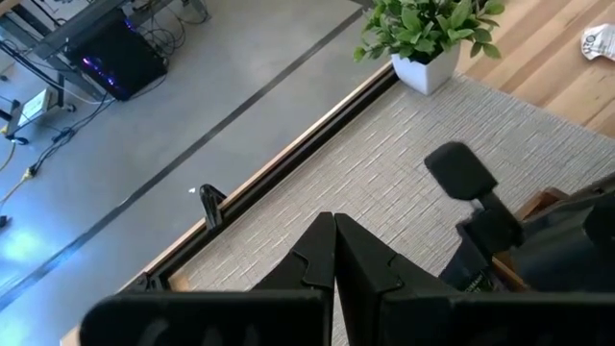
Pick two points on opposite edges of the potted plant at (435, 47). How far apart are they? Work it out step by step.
Physical size ≈ 17.4 cm
Endpoints: (357, 47), (496, 47)
Size in pixels = 496 − 357 = 139 px
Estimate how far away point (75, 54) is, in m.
2.188
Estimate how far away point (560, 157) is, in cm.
34.7
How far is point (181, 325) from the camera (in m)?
0.035
